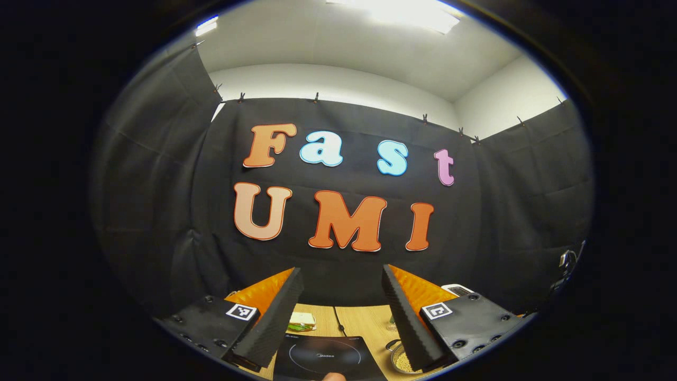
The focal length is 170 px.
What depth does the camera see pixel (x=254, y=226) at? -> It's 70.5 cm away.
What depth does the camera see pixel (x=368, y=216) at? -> It's 76.4 cm away.
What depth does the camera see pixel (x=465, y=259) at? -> It's 68.9 cm away.
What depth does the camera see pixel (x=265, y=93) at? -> It's 185.5 cm away.
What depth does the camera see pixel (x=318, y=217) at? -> It's 74.3 cm away.
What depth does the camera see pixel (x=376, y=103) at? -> It's 199.0 cm away.
